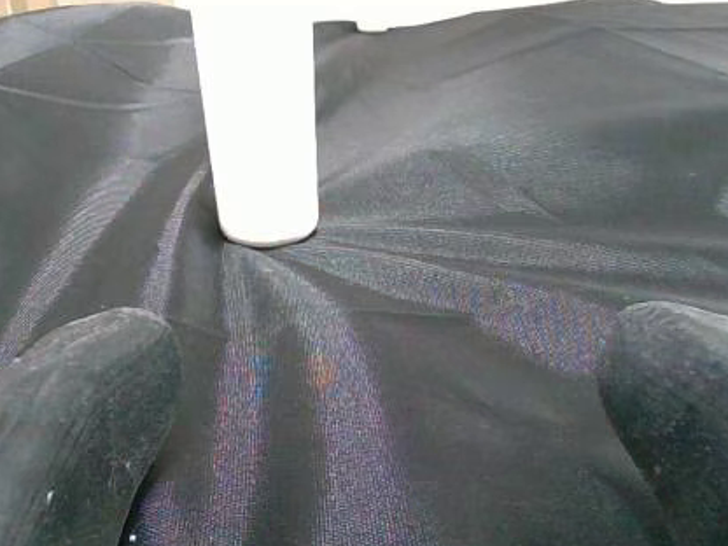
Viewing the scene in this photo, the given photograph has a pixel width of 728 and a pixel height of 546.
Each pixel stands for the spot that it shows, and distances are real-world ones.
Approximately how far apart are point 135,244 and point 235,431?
0.230 feet

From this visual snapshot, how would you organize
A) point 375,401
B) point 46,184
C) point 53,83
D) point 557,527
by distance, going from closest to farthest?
point 557,527 → point 375,401 → point 46,184 → point 53,83

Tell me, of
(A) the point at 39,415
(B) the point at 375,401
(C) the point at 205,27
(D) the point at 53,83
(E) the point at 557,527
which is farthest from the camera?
(D) the point at 53,83

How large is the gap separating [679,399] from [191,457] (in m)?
0.069

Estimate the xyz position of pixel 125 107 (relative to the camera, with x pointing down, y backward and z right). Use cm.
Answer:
(-5.6, -24.3, -8.2)

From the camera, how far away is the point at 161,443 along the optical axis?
102 mm

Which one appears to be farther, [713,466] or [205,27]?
[205,27]

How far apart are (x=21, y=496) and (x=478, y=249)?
0.434 feet

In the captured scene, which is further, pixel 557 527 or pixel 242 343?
pixel 242 343

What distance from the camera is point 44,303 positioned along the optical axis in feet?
0.465

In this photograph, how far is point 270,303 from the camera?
0.489 ft

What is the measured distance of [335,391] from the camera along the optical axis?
12.4cm

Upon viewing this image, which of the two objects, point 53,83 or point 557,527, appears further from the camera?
point 53,83

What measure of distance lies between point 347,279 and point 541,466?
0.067 meters

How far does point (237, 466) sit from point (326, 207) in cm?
10.1

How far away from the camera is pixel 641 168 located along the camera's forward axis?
21.1 cm

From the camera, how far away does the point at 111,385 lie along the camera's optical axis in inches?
2.98

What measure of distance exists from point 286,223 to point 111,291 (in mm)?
47

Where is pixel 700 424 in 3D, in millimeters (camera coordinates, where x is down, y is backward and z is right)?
(16, -76, 36)

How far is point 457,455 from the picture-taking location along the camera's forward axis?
11.0 centimetres

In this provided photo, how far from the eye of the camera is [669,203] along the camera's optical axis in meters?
0.198

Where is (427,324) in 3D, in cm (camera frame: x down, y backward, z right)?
(1.0, -14.4, 1.3)

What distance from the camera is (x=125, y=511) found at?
0.271 ft
